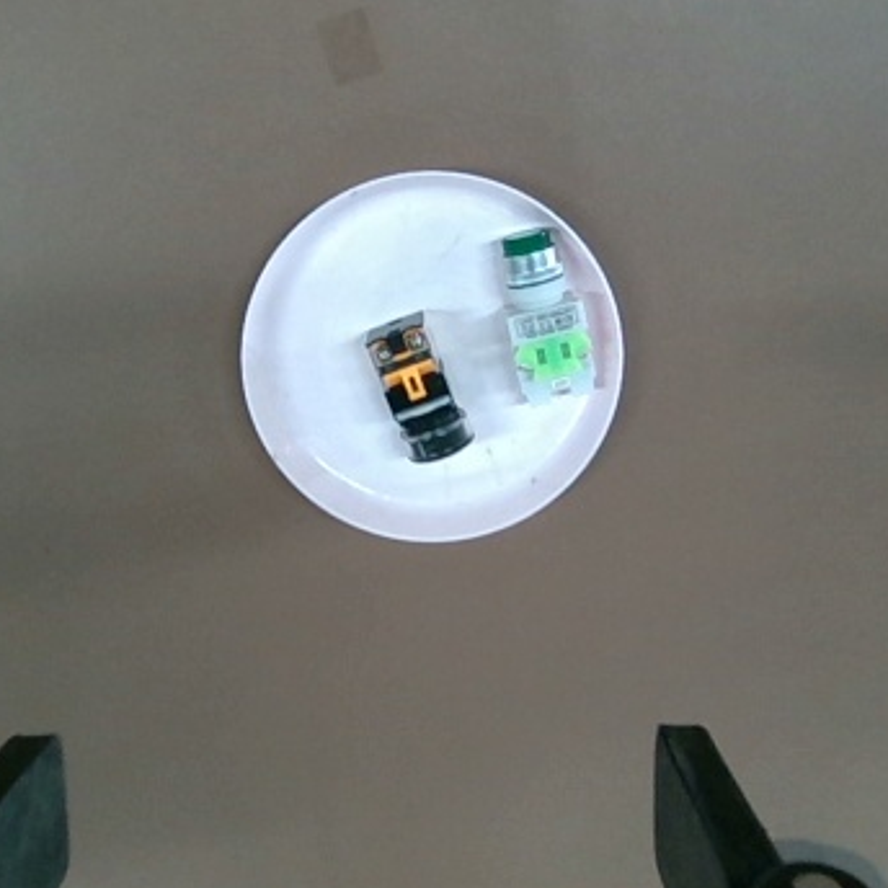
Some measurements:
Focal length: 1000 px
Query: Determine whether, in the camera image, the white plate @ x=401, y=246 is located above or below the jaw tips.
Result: above
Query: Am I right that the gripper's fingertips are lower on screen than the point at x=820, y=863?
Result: no
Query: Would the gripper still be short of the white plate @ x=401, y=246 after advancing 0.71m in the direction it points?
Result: no
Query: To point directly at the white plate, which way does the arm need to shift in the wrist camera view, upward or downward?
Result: up
